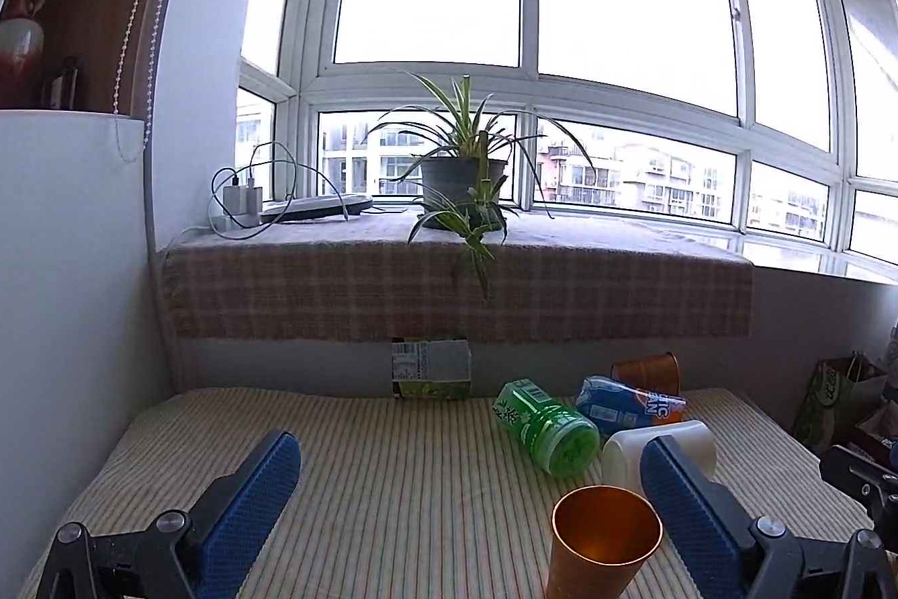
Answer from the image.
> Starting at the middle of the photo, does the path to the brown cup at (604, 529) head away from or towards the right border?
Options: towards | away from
towards
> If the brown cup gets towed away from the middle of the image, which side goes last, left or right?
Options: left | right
left
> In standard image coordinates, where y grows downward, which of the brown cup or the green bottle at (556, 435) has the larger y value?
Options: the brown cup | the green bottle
the brown cup
